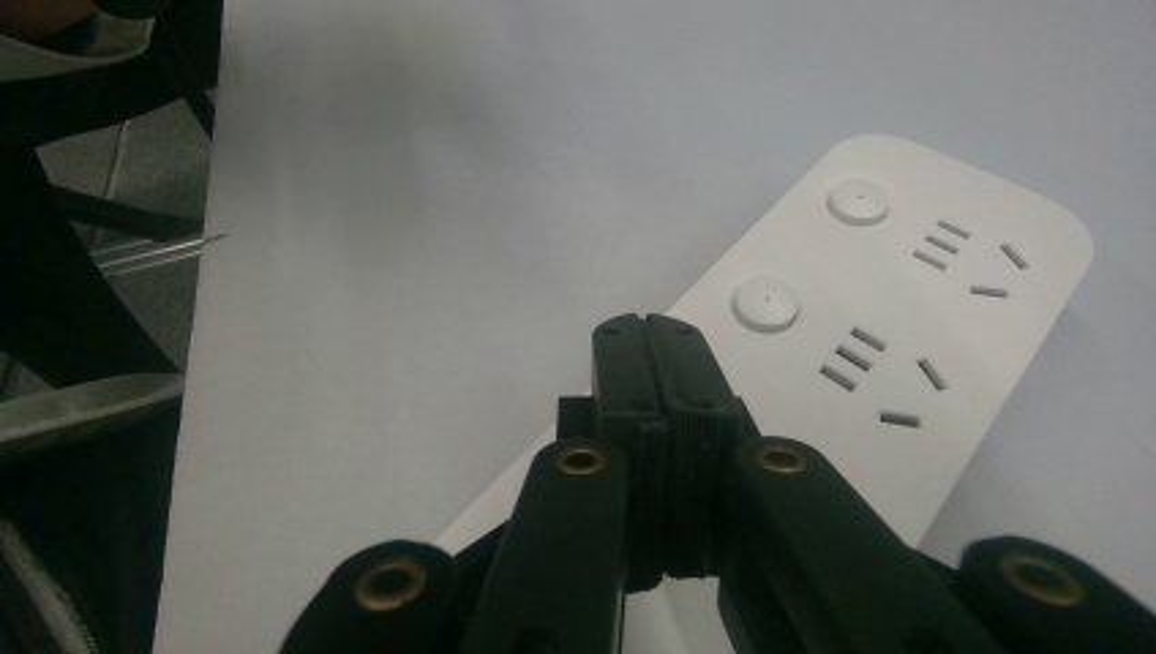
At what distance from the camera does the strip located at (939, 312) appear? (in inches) 5.3 inches
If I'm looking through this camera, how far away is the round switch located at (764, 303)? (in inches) 5.4 inches
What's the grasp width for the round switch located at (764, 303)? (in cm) 1.4 centimeters
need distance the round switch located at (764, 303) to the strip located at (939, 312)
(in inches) 1.5 inches
